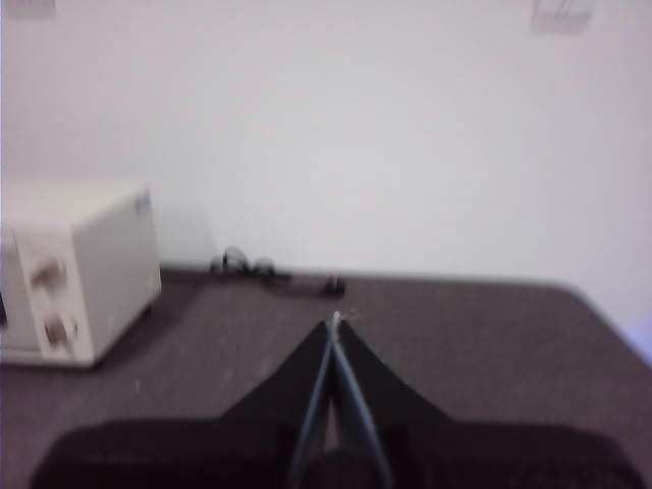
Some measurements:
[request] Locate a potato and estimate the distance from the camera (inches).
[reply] I don't see a potato.
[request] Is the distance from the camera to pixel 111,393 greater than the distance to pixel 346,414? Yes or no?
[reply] yes
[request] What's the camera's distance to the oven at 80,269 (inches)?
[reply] 20.2 in
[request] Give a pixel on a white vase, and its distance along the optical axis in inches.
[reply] I can't spot any white vase.
